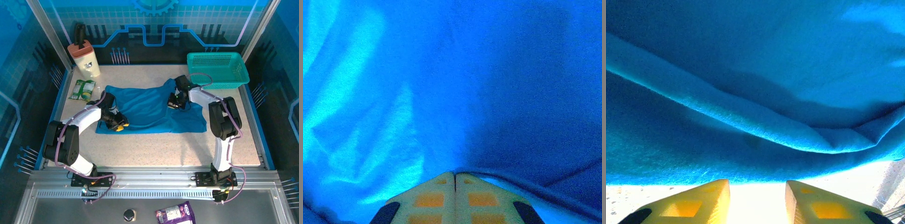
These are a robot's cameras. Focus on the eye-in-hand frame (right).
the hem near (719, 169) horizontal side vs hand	left
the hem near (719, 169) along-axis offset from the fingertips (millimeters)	31
